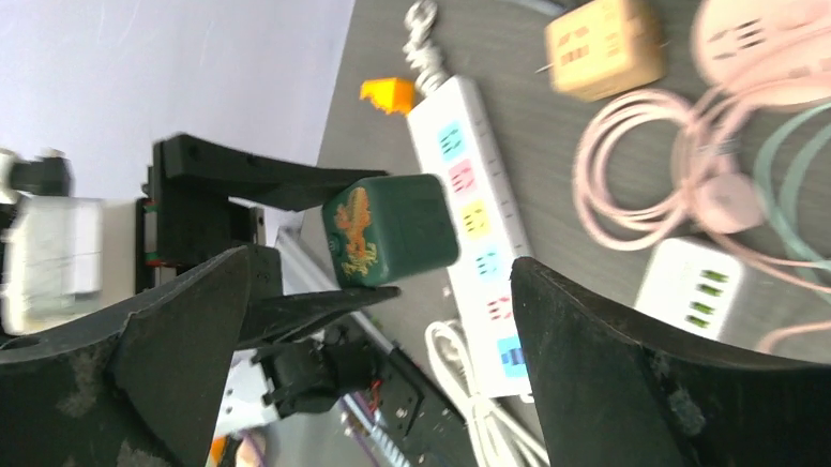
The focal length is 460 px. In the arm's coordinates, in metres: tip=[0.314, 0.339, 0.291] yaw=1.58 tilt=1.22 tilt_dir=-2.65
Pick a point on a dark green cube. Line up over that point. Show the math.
Dark green cube: pixel (390, 230)
Going straight down, the gripper lands at: (675, 261)
Gap right in the image ≈ -0.068 m
Gap up in the image ≈ 0.017 m
Image right, in the arm's axes = (cos(yaw), sin(yaw)) = (cos(1.58), sin(1.58)) = (-0.009, 1.000)
Image up, in the arm's axes = (-sin(yaw), cos(yaw)) = (-1.000, -0.009)
Move = gap right × image right + gap up × image up = -0.068 × (-0.009, 1.000) + 0.017 × (-1.000, -0.009) = (-0.016, -0.068) m
Target = tip + move = (0.314, 0.339) + (-0.016, -0.068) = (0.298, 0.271) m
Length of the move = √((-0.016)² + (-0.068)²) = 0.070 m
Lined up to begin with (within 0.02 m)? 0.070 ≥ 0.02, so no
